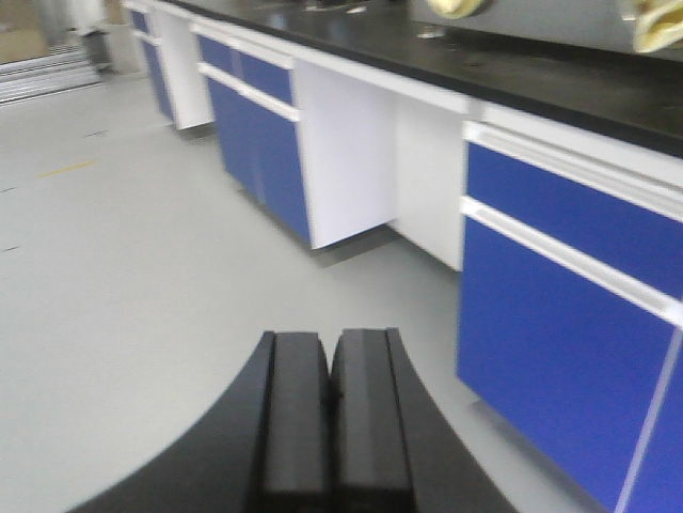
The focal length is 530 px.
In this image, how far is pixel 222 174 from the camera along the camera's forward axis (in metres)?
2.467

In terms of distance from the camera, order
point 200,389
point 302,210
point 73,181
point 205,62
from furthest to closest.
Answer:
point 73,181, point 205,62, point 302,210, point 200,389

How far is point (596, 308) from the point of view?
2.549ft

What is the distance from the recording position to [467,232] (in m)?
0.974

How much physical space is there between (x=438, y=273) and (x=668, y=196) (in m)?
1.079

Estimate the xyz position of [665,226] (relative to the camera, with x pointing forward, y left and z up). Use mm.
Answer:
(648, -410, 8)

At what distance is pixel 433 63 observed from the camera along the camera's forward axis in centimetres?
93.3

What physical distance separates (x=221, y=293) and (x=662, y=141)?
132.3 centimetres

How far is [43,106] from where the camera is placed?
12.018 feet

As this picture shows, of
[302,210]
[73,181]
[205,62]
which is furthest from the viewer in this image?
[73,181]

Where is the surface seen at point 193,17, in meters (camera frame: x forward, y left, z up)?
(1.867, 0.477, 0.757)

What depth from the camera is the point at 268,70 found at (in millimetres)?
1521

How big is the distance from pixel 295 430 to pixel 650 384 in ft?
2.661

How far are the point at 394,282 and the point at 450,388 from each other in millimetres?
446

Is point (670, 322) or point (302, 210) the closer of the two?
point (670, 322)

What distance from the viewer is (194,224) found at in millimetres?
2070

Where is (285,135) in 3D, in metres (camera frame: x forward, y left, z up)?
(1.582, 0.131, 0.293)

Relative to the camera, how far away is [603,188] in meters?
0.704

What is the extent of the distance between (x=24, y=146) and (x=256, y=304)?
2119 millimetres

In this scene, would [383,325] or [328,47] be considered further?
[383,325]

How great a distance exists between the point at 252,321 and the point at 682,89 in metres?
1.180

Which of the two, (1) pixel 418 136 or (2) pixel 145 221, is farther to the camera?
(2) pixel 145 221

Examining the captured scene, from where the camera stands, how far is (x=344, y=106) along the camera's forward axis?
1.514m
